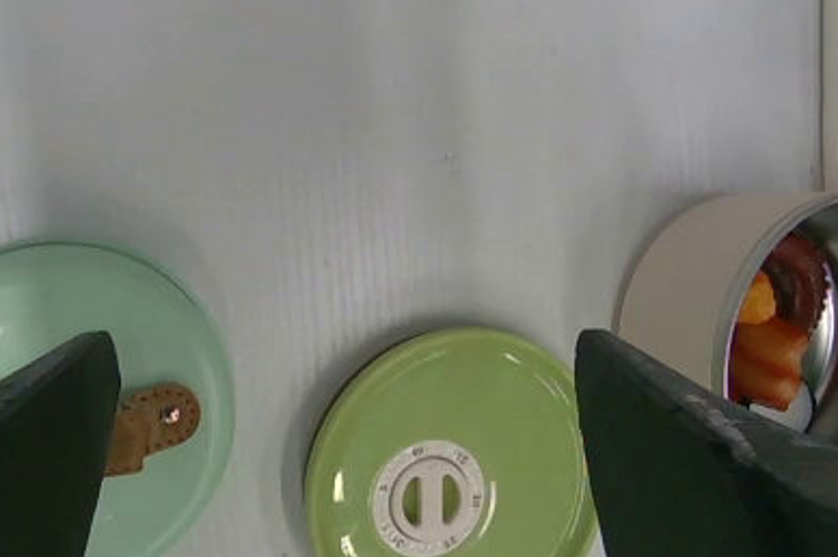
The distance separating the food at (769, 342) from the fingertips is 23 centimetres.
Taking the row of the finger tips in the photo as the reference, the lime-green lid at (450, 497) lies below it.
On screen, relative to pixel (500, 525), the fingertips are higher.
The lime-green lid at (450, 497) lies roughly 17 centimetres from the fingertips.
